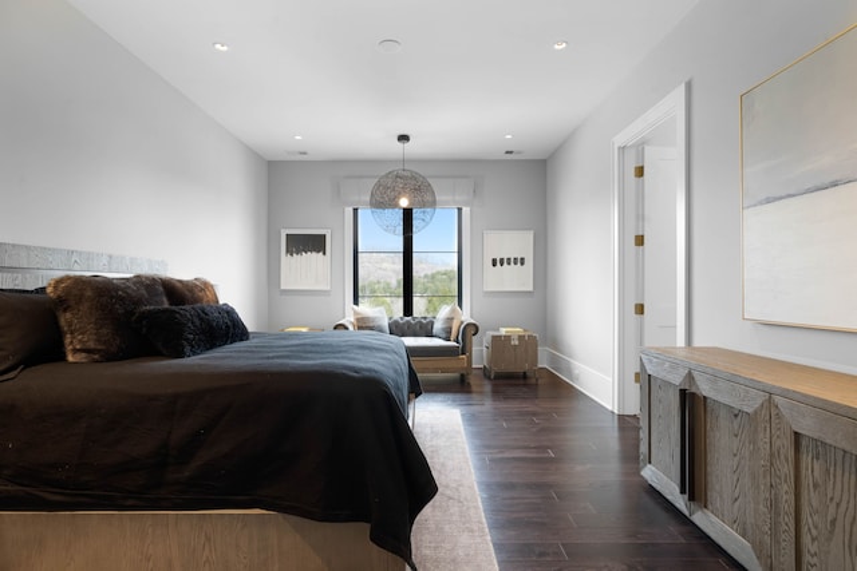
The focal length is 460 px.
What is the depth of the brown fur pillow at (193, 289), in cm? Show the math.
Edge pixels: (164, 290), (216, 290)
Real span: about 32.1 cm
Span in pixels = 216 - 164 = 52 px
Depth = focal length * real span / span in pixels = 460 * 32.1 / 52 = 284.0 cm
